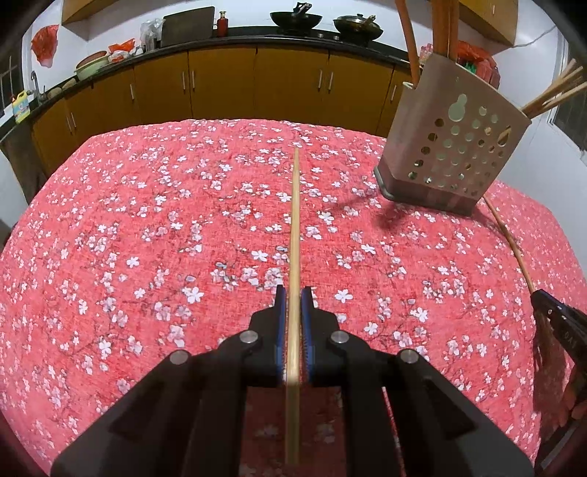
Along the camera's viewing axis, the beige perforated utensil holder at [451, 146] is 14.9 centimetres out.
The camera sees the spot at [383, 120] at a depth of 118.8 centimetres.
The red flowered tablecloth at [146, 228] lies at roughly 15.2 centimetres from the camera.
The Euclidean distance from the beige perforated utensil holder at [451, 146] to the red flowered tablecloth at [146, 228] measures 26.5 centimetres.
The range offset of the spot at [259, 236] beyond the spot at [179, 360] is 10.1 centimetres.
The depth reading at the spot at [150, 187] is 18.4 centimetres.
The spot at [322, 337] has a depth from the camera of 7.7 centimetres.
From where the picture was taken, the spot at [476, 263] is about 16.4 centimetres away.
